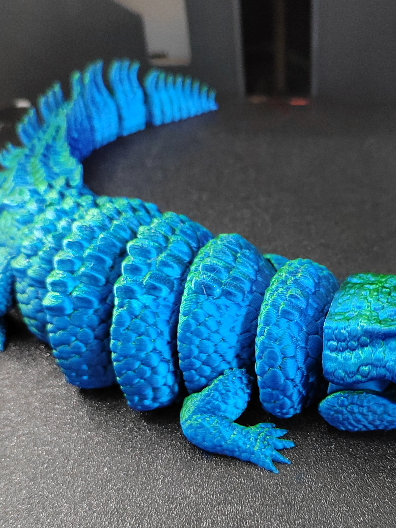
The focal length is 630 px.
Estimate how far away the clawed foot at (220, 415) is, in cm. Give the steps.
Endpoints: (214, 379), (277, 472)
Actual span ≈ 2.9 cm
Span in pixels = √((277 - 214)² + (472 - 379)²) = 112 px
Depth = focal length · actual span / span in pixels = 630 · 2.9 / 112 = 16.3 cm
